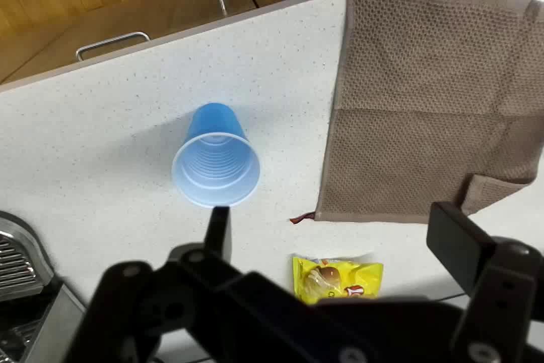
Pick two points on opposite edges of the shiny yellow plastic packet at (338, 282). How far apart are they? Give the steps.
Real span ≈ 14.8 cm
Edges: (294, 279), (380, 285)
Apparent span = √((380 - 294)² + (285 - 279)²) = 86 px
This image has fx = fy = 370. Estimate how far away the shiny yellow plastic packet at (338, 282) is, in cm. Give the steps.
Distance = focal length × real span / apparent span = 370 × 14.8 / 86 = 63.7 cm
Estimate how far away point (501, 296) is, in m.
0.09
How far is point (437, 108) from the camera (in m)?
0.49
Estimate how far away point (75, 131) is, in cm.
45.9
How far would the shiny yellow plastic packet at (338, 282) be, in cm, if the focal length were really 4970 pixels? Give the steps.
Distance = focal length × real span / apparent span = 4970 × 14.8 / 86 = 855.3 cm
